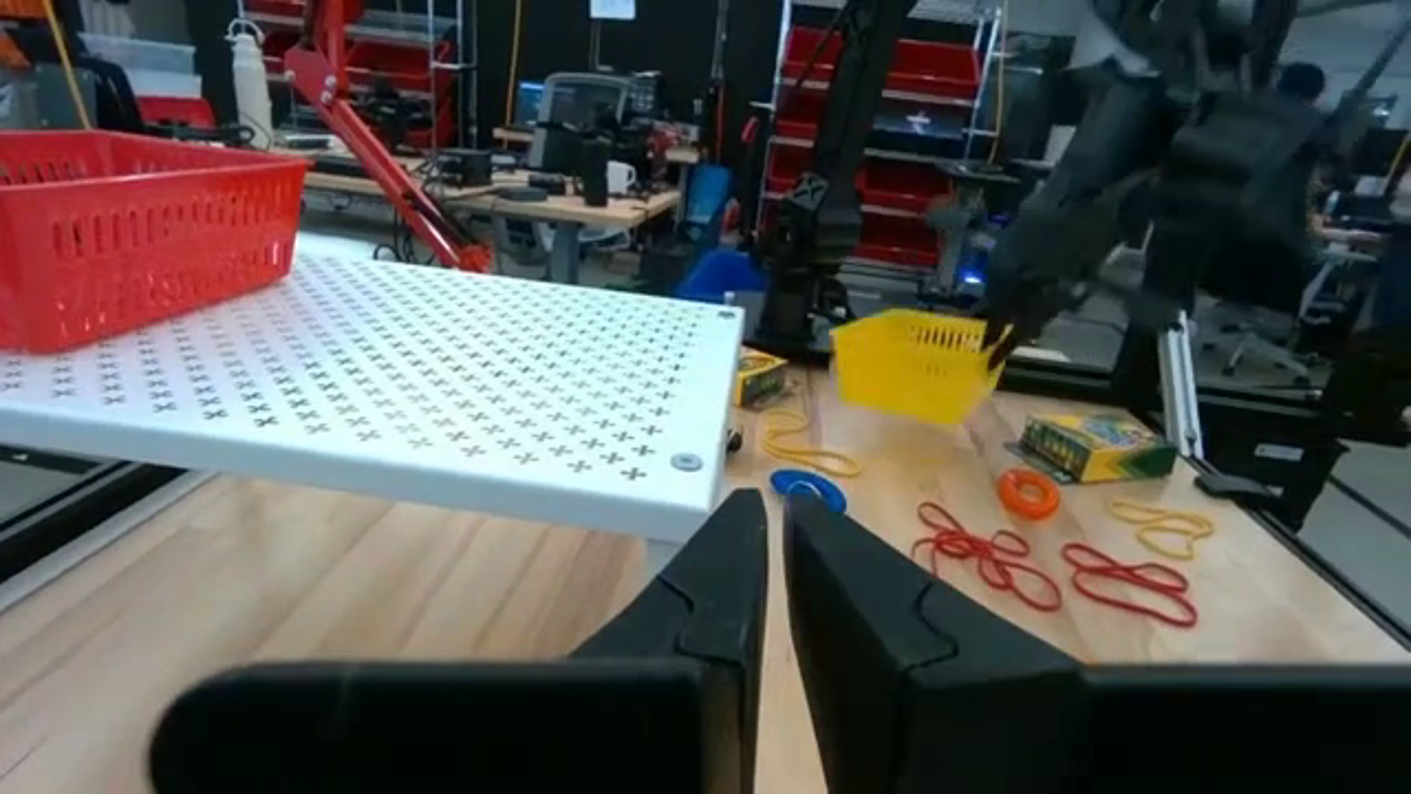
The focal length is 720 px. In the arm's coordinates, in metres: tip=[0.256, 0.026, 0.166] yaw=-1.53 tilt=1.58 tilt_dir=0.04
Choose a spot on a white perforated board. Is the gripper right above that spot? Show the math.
White perforated board: at (497, 395)
Spot straight below the gripper: below the picture
Offset right in the picture ≈ -0.085 m
Offset up in the picture ≈ 0.146 m
Picture right, in the arm's axes = (cos(yaw), sin(yaw)) = (cos(-1.53), sin(-1.53)) = (0.041, -0.999)
Picture up, in the arm's axes = (-sin(yaw), cos(yaw)) = (0.999, 0.041)
Move = offset right · picture right + offset up · picture up = -0.085 · (0.041, -0.999) + 0.146 · (0.999, 0.041) = (0.142, 0.091) m
Target = tip + move = (0.256, 0.026) + (0.142, 0.091) = (0.398, 0.117) m
Length of the move = √(0.142² + 0.091²) = 0.169 m
Lined up (within 0.02 m)? 0.169 ≥ 0.02, so no
